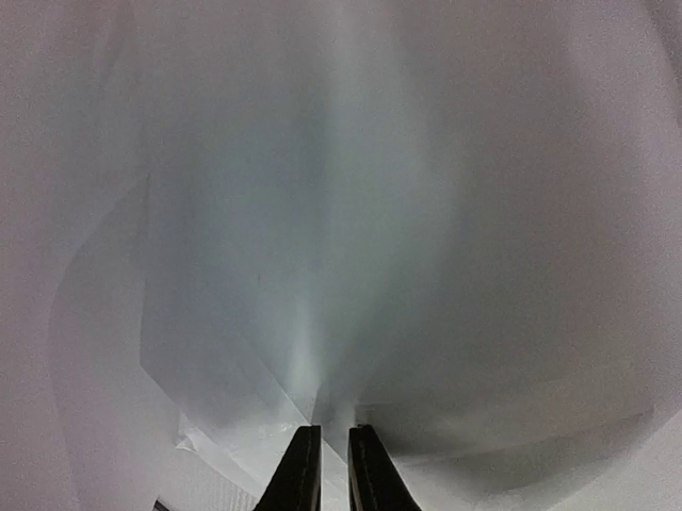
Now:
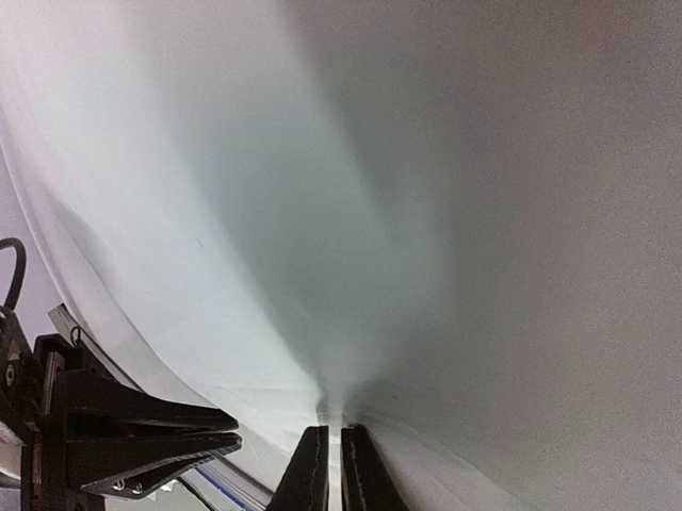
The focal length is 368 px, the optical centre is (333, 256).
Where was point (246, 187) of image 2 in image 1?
[370, 261]
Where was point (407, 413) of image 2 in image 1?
[425, 457]
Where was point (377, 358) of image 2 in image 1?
[424, 412]
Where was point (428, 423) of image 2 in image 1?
[440, 466]
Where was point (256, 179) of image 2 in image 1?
[384, 258]
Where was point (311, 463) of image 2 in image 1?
on the gripper
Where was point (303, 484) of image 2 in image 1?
on the gripper
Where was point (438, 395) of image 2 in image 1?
[461, 443]
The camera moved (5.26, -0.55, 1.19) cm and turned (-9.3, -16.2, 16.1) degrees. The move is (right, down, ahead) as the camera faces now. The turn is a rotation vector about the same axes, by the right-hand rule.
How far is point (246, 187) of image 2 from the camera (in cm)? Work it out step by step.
Match in image 1: (370, 261)
Lens distortion: small
Without the rotation = (370, 261) rotated by (9.3, 16.2, -16.1) degrees = (472, 172)
Shift in x = 472 - 246 = 226 px
Pixels from centre = 472 - 333 = 139 px
Depth = (focal length * move right - pixels from centre * move ahead) / shift = (368 * 5.26 - 139 * 1.19) / 226 = (1935.68 - 165.41) / 226 = 1770.27 / 226 = 7.8 cm
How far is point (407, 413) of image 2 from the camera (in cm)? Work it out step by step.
Match in image 1: (425, 457)
Lens distortion: too large to triangulate
Depth ~ 8.2 cm
